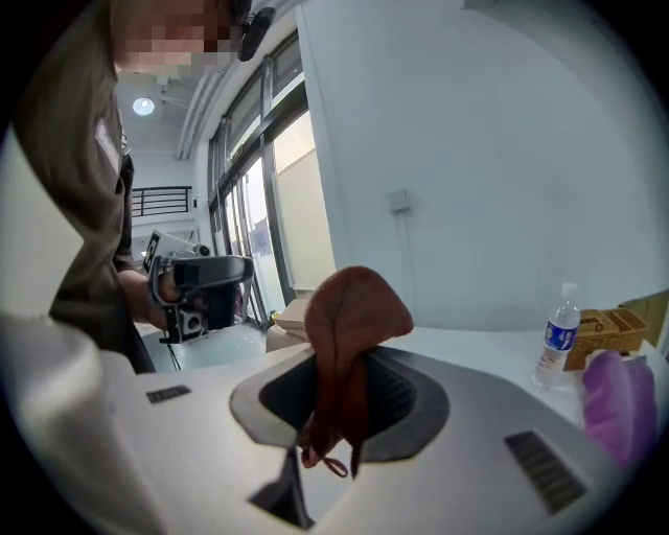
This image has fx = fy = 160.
Which of the spot at (220, 224) or the spot at (348, 193) is the shorter distance from the camera?
=> The spot at (348, 193).
How much farther from the camera is the spot at (256, 202) than the cloth at (355, 312) (millimeters)? No need to be exact. Spell it out.
=> One thousand six hundred eighty-three millimetres.
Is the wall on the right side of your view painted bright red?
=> No, that wall is a plain, pale whitish colour.
Tell me the distance from the viewpoint to the spot at (417, 134). Use millimeters. No need to be exact. Spell it out.
=> Four hundred seventy-two millimetres.
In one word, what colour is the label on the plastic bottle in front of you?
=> Blue
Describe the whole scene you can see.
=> A reddish-brown piece of soft material hangs in the middle of the view, over a dark-rimmed opening in a grey surface. On the left, a person in a dark top holds a black device near tall, dark-framed windows. On the right, a clear plastic bottle, a woven basket and a purple item sit by a pale wall.
